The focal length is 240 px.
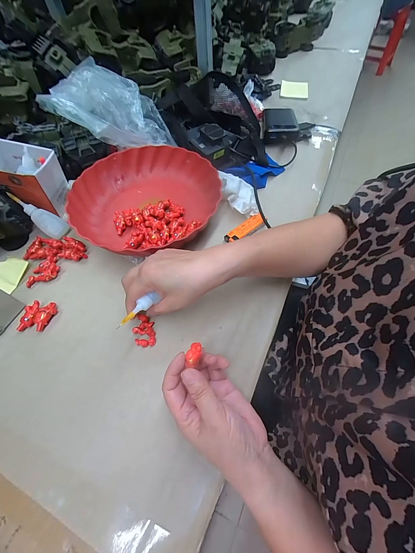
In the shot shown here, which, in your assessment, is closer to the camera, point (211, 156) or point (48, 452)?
point (48, 452)

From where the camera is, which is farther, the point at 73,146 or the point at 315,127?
the point at 315,127

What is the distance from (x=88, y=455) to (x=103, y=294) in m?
0.194

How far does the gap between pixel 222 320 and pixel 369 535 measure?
8.51 inches

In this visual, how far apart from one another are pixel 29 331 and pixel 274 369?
0.364 meters

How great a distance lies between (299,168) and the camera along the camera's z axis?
0.486 meters

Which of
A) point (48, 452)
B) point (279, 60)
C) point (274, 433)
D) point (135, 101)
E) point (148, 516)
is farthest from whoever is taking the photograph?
point (279, 60)

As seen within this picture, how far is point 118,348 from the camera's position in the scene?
307 millimetres

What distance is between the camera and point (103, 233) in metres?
0.401

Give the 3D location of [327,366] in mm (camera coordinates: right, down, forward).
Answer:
(103, 77, 205)

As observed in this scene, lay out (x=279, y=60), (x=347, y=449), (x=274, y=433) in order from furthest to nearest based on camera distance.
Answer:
(x=279, y=60) → (x=274, y=433) → (x=347, y=449)

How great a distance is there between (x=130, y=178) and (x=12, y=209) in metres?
0.203

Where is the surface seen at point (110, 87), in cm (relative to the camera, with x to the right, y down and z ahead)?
(-16.9, -32.7, 41.5)

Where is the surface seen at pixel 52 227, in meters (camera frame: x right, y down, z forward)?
(-0.260, -0.082, 0.401)

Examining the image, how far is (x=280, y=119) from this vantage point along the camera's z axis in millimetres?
575

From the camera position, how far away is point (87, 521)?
22.3 cm

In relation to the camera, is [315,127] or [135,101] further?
[315,127]

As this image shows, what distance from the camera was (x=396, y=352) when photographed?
164mm

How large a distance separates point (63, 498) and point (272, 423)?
10.28 inches

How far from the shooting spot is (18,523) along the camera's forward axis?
0.225 m

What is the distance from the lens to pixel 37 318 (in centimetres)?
32.5

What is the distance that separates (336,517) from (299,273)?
231mm

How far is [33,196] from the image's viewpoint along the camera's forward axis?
0.392 meters
